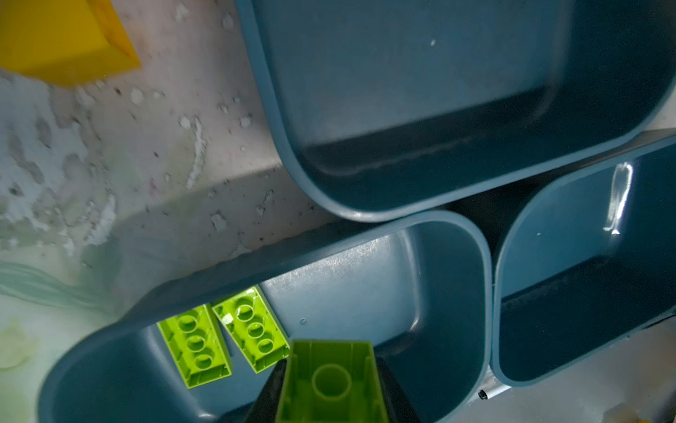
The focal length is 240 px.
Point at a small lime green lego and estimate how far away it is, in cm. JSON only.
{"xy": [191, 331], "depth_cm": 15.9}
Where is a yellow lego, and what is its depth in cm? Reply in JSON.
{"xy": [64, 41], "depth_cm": 10.0}
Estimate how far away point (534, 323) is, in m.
0.233
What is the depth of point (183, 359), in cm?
17.0
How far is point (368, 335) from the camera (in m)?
0.221
